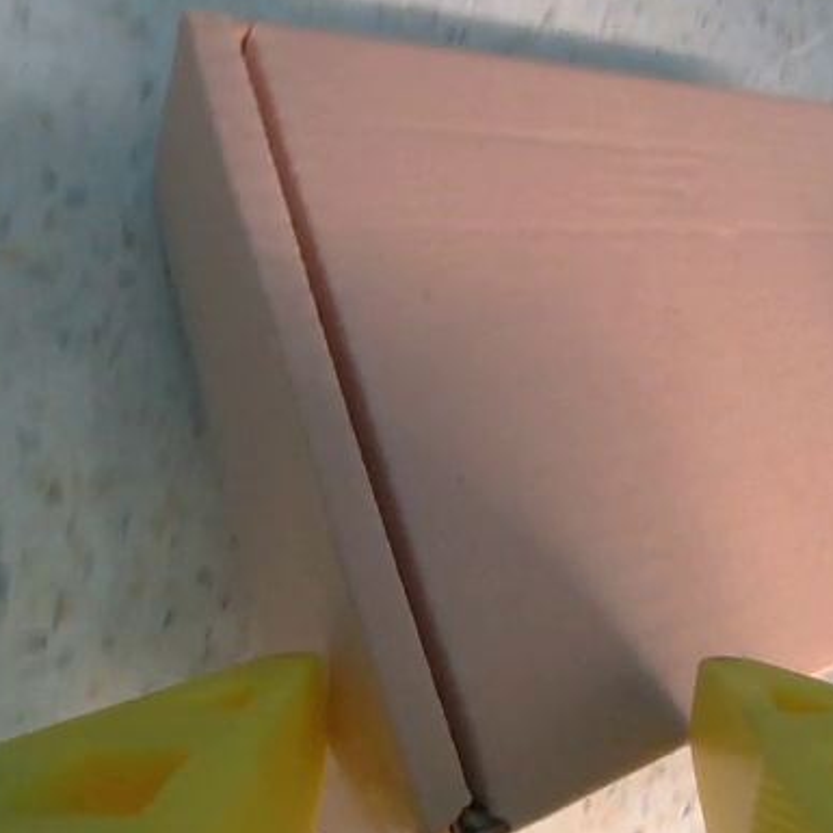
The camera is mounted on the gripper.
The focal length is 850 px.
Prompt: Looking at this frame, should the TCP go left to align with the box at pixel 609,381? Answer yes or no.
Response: No

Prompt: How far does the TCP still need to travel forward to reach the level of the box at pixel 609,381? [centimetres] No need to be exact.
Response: 4 centimetres from the fingertips.

